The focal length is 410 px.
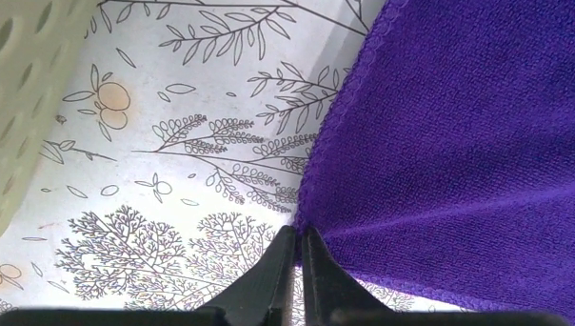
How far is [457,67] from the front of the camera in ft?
0.420

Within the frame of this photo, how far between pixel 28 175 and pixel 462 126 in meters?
0.147

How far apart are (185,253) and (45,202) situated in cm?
5.5

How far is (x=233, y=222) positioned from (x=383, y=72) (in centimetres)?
7.9

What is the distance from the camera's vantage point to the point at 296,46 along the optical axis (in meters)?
0.127

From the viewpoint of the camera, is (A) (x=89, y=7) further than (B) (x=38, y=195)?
No

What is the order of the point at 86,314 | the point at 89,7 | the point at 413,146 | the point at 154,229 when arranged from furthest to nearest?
the point at 154,229, the point at 413,146, the point at 89,7, the point at 86,314

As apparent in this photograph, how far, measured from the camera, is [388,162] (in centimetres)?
13.7

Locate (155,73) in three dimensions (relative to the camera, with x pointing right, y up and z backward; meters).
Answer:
(-0.041, 0.028, -0.131)

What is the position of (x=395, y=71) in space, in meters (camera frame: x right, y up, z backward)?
(0.034, 0.028, -0.128)

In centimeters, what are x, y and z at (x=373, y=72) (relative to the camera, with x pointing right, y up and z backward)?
(2.7, 2.8, -12.9)

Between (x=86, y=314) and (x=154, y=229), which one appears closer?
(x=86, y=314)

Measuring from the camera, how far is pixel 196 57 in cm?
12.9

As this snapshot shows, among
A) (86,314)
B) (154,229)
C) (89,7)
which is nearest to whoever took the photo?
(86,314)

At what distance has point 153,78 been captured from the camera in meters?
0.132

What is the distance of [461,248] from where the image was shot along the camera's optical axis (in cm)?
16.1

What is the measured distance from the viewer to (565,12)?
120 millimetres

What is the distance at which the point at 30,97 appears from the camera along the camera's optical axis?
0.100m

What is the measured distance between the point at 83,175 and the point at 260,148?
0.065 m

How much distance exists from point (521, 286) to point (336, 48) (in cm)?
13.1

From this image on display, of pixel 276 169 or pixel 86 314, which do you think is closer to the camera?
pixel 86 314

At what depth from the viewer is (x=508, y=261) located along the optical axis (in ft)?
0.540
